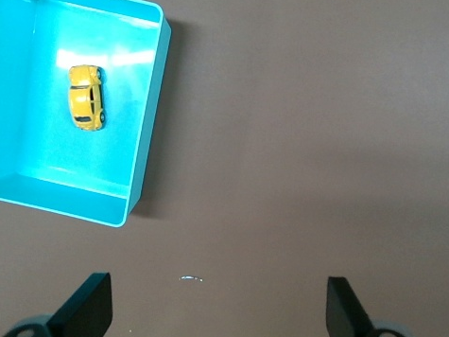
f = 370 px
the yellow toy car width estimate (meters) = 0.05
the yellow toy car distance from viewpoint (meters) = 0.58
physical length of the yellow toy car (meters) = 0.10
